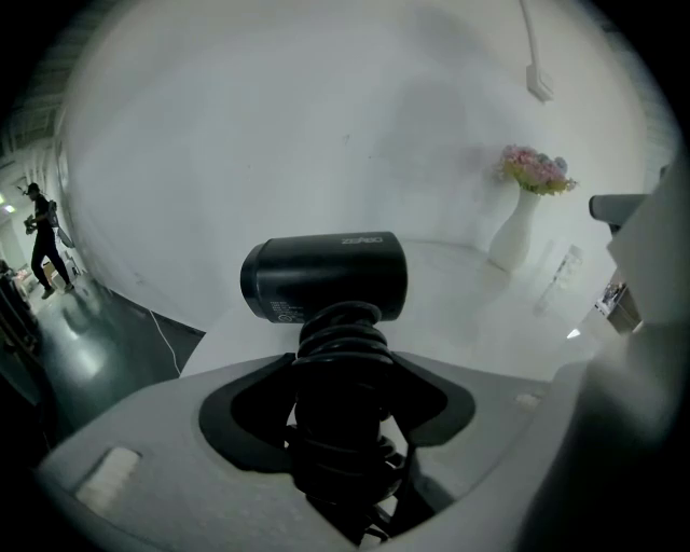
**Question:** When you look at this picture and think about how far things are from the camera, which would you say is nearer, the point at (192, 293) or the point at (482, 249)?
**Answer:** The point at (482, 249).

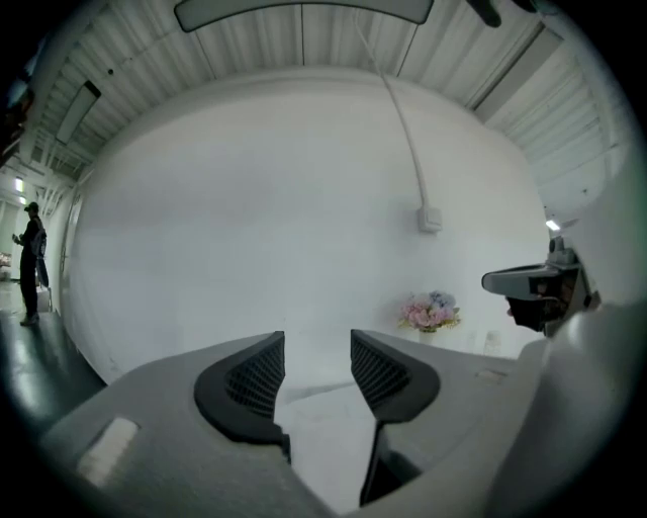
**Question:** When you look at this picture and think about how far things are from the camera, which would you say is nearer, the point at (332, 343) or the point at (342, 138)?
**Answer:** The point at (332, 343).

